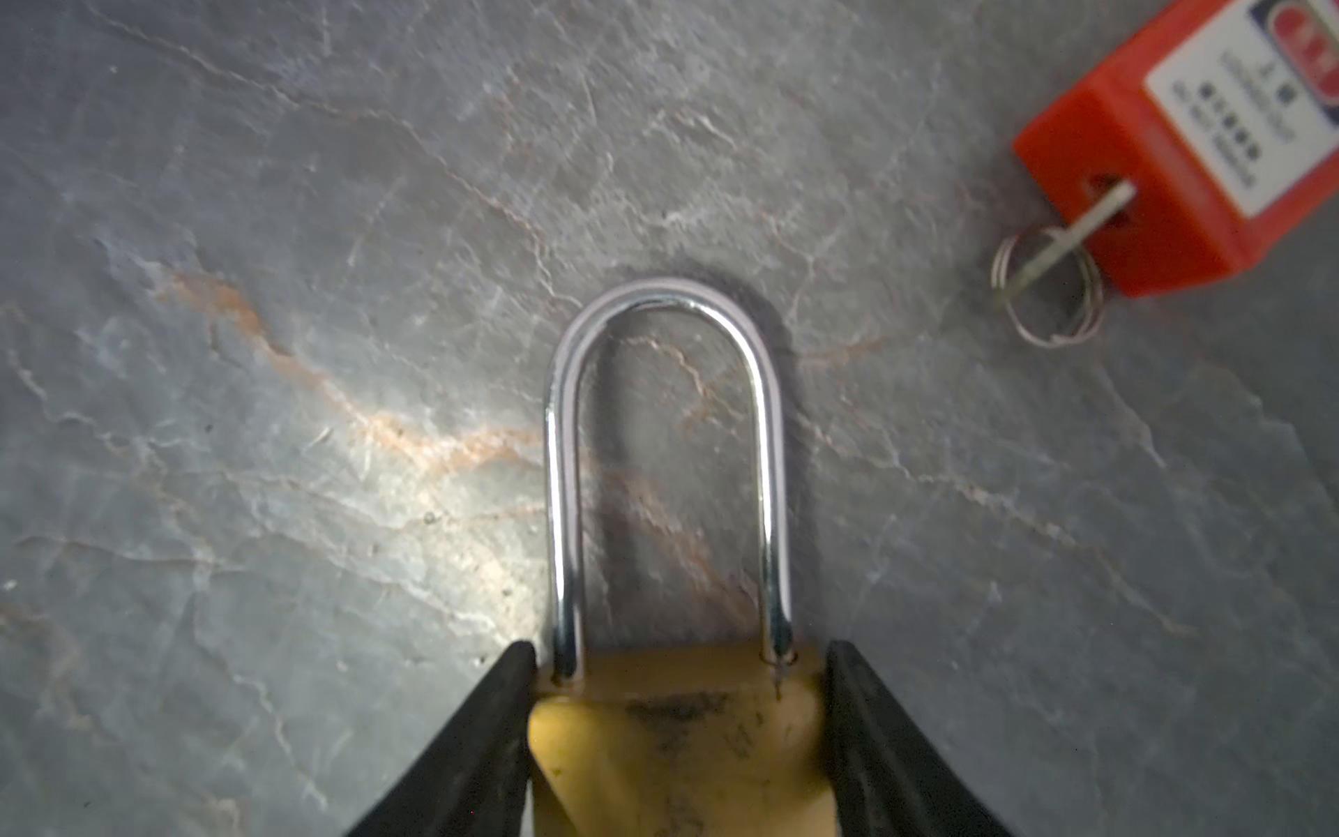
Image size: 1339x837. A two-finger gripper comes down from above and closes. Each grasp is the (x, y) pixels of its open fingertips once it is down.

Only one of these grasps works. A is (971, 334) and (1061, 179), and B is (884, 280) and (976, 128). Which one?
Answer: A

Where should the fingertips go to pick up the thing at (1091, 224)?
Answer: [[946, 410], [1096, 105]]

